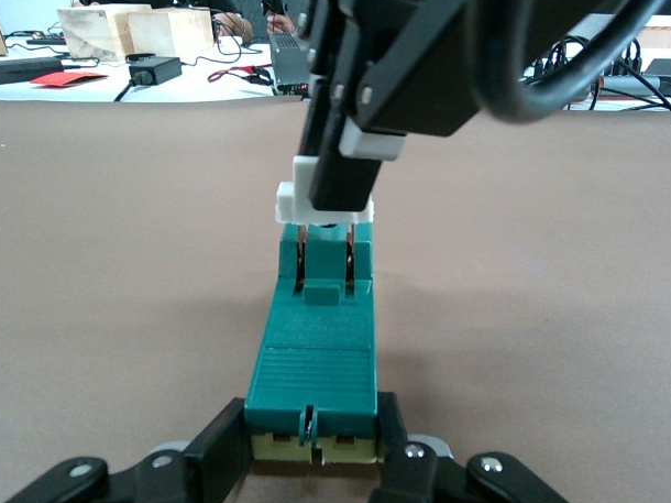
[request] Distance between point (405, 319) and point (585, 116) please
Report lengths in cm.
[reply] Somewhere around 48.0 cm.
[request] What's the depth to point (585, 116)? Report lengths in cm.
[reply] Depth: 53.6 cm.
[request] Kindly provide the distance between point (154, 435) and point (396, 340). Report lengths in cm.
[reply] Just about 10.6 cm.
[request] Is it the case that point (80, 18) is closer to the camera than point (573, 293)? True or false?
[reply] False
[request] depth from camera for point (396, 340)
Report lengths in cm.
[reply] The camera is 19.5 cm from point (396, 340).
[request] What depth would a depth sensor at the camera report for point (405, 319)? Report lengths in cm.
[reply] The depth is 20.8 cm.
[request] Distance between point (45, 207) and point (80, 18) please
Report lengths in cm.
[reply] I get 79.2 cm.
